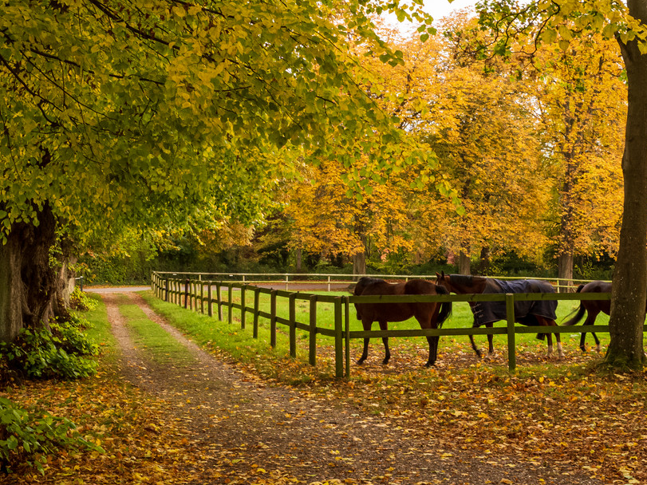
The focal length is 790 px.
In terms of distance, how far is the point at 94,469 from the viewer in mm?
6738

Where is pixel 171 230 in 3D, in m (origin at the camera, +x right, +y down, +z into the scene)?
(-4.13, -0.30, 22.40)

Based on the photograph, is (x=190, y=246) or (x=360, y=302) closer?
(x=360, y=302)

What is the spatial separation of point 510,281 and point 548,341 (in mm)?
1306

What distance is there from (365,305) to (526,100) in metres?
23.9

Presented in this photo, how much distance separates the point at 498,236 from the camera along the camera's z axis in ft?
110

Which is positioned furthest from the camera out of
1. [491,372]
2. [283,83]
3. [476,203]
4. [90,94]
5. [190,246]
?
[190,246]

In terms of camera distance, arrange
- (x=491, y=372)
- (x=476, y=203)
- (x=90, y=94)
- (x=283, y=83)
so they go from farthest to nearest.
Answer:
(x=476, y=203) > (x=491, y=372) > (x=90, y=94) > (x=283, y=83)

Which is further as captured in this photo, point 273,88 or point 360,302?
point 360,302

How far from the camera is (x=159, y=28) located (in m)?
7.97

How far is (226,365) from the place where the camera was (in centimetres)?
1411

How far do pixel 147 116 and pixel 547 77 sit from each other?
5162mm

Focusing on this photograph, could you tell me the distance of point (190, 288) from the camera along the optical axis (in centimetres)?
3045

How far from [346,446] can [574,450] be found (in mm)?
2191

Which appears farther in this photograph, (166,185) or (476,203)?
(476,203)

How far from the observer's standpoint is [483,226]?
32.7 m

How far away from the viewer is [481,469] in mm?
6594

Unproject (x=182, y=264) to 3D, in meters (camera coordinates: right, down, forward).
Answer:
(-10.95, 1.84, 63.81)

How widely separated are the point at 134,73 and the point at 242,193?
8079 millimetres

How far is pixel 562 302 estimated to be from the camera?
30010 mm

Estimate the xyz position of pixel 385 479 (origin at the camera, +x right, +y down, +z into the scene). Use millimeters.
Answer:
(516, 1968, 6400)

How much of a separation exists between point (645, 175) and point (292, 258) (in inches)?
1895

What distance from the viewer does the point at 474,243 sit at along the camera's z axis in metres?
33.5
